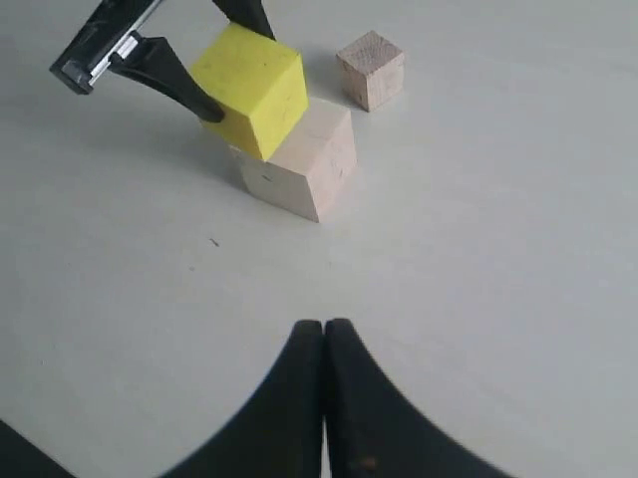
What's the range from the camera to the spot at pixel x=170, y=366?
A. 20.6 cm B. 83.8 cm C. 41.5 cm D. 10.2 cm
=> C
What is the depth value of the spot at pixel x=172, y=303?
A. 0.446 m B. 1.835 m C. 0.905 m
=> A
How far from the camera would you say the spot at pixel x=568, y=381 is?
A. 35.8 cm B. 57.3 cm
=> A
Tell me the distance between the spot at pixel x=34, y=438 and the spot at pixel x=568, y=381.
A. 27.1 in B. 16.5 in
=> B
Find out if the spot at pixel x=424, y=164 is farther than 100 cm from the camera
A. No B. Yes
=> A
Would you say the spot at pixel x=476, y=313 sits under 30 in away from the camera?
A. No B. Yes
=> B
